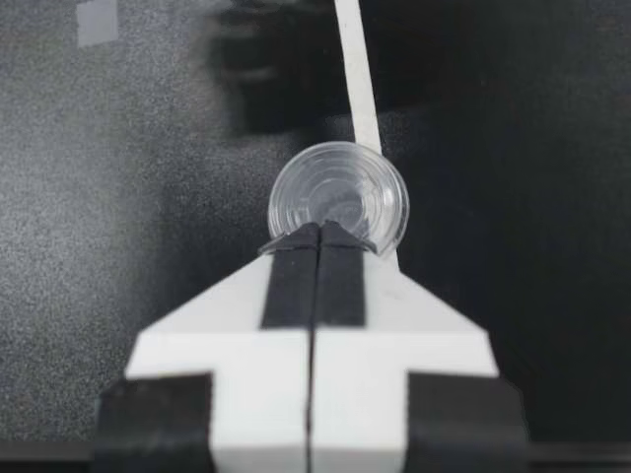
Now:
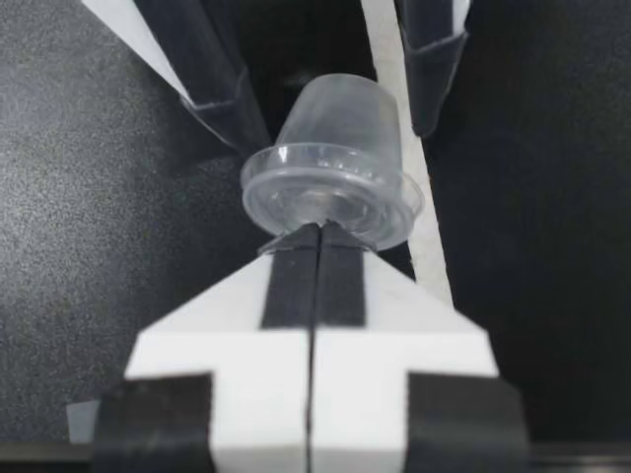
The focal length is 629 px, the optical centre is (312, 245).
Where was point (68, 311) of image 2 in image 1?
[101, 323]
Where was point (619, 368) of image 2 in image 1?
[530, 383]
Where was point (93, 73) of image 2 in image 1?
[134, 135]
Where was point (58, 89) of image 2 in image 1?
[105, 145]
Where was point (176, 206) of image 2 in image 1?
[195, 243]
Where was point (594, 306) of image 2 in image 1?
[513, 336]
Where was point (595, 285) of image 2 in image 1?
[515, 320]
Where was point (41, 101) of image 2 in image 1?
[90, 155]
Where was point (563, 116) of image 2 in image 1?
[496, 192]
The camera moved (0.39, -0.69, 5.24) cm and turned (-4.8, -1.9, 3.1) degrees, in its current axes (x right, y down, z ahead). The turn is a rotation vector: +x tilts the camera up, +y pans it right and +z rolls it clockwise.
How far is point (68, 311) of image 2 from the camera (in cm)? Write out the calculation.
Same point in image 1: (101, 323)
Lens distortion: small
With the camera's turn undone = (101, 323) rotated by (4.8, 1.9, -3.1) degrees = (128, 280)
Parallax in x = 128 - 68 = 60 px
Pixels from centre = 128 - 312 = -184 px
Depth = (focal length * move right - pixels from centre * move ahead) / parallax = (629 * 0.39 - (-184) * 5.24) / 60 = (245.31 - (-964.16)) / 60 = 1209.47 / 60 = 20.2 cm
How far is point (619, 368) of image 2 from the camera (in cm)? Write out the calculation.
Same point in image 1: (530, 383)
Lens distortion: small
With the camera's turn undone = (530, 383) rotated by (4.8, 1.9, -3.1) degrees = (556, 318)
Parallax in x = 556 - 619 = -63 px
Pixels from centre = 556 - 312 = 244 px
Depth = (focal length * move right - pixels from centre * move ahead) / parallax = (629 * 0.39 - 244 * 5.24) / (-63) = (245.31 - 1278.56) / (-63) = -1033.25 / (-63) = 16.4 cm
